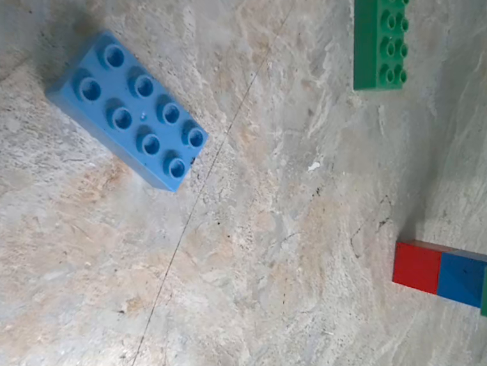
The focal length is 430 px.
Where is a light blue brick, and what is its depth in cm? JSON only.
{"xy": [106, 92], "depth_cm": 17.2}
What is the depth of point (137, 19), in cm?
19.9
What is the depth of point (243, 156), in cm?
24.6
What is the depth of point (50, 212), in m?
0.183
